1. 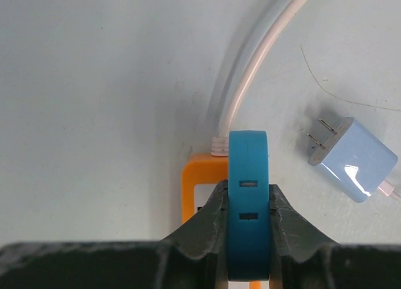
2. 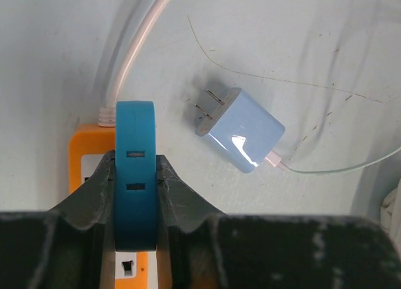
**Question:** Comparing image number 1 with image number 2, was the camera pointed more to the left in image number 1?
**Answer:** Yes.

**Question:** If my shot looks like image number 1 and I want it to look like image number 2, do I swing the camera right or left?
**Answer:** Right.

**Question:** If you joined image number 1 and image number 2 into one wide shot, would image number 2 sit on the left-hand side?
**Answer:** No.

